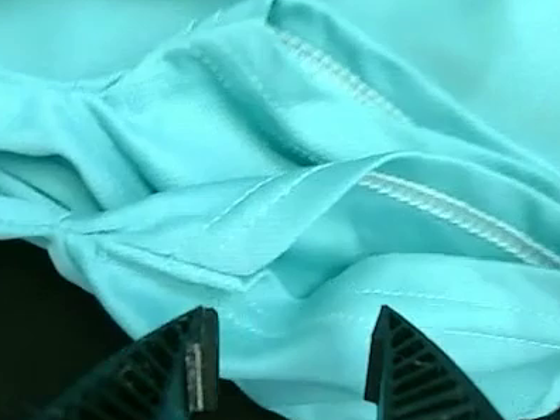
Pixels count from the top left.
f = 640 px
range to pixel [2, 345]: 8 inches.
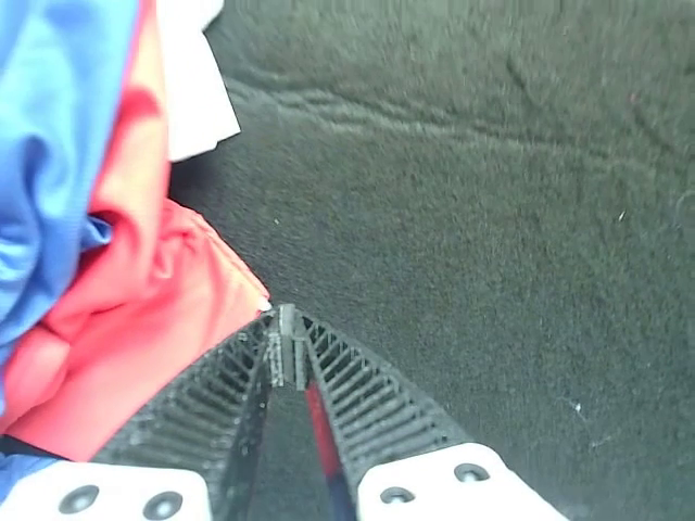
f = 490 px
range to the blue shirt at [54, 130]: 6 inches.
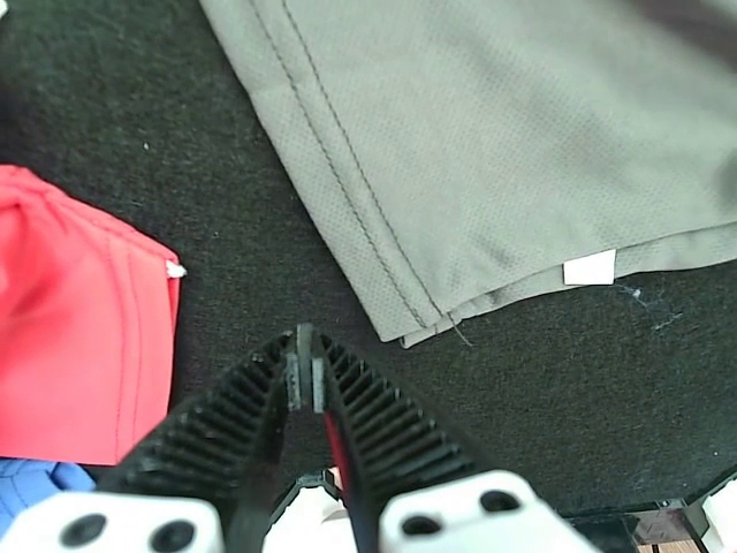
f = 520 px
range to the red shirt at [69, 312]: 6 inches.
